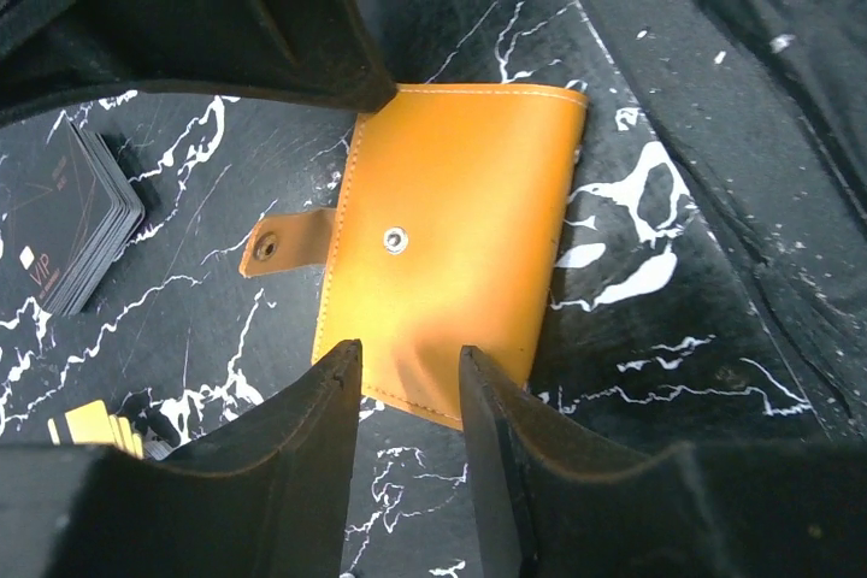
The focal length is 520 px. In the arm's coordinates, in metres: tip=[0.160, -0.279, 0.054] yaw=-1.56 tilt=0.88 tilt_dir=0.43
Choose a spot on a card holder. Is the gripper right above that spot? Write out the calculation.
Card holder: pixel (441, 229)
Going straight down, the gripper lands at: (431, 345)
Offset right in the picture ≈ 0.001 m
Offset up in the picture ≈ 0.036 m
Picture right, in the arm's axes = (cos(yaw), sin(yaw)) = (cos(-1.56), sin(-1.56)) = (0.011, -1.000)
Picture up, in the arm's axes = (-sin(yaw), cos(yaw)) = (1.000, 0.011)
Move = offset right × picture right + offset up × picture up = 0.001 × (0.011, -1.000) + 0.036 × (1.000, 0.011) = (0.036, -0.001) m
Target = tip + move = (0.160, -0.279) + (0.036, -0.001) = (0.196, -0.280) m
Distance to move = √(0.036² + (-0.001)²) = 0.036 m
Lined up (within 0.02 m)? 0.036 ≥ 0.02, so no
